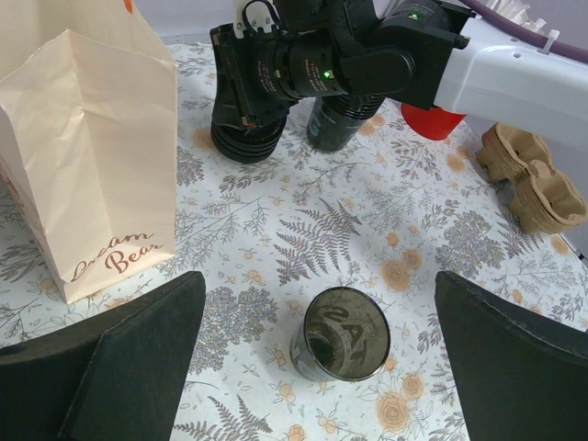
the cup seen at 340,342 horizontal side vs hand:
Right.
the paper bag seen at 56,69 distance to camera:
20.8 cm.
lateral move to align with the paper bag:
Left by 14.2 cm.
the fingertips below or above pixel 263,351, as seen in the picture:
Above.
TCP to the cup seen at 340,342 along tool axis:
10.4 cm.
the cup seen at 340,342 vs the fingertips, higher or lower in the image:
Lower.
